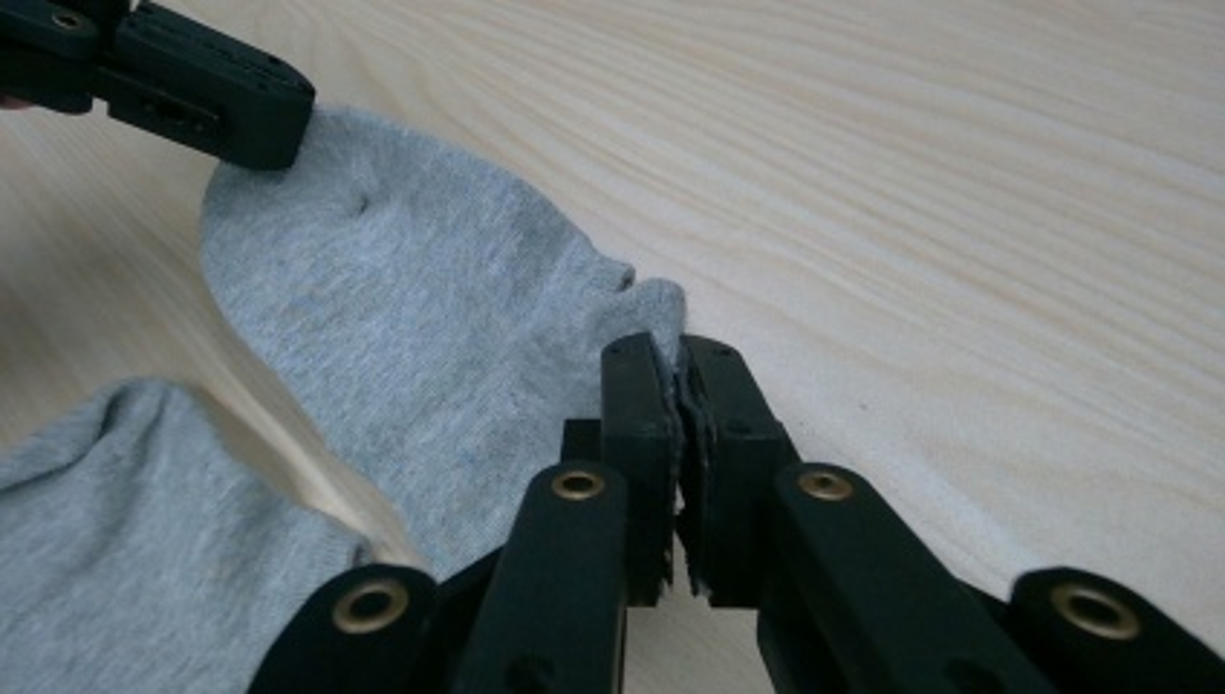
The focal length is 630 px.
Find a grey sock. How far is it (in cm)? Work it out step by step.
Pixel: (426, 302)
Endpoints: (308, 411), (519, 182)
Size in pixels = sqrt((519 - 308)^2 + (411 - 182)^2) = 311 px
True size ≈ 8.1 cm
Depth = focal length * true size / size in pixels = 630 * 8.1 / 311 = 16.4 cm
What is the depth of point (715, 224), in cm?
19.1
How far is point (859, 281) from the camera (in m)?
0.17
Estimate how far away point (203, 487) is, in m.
0.15
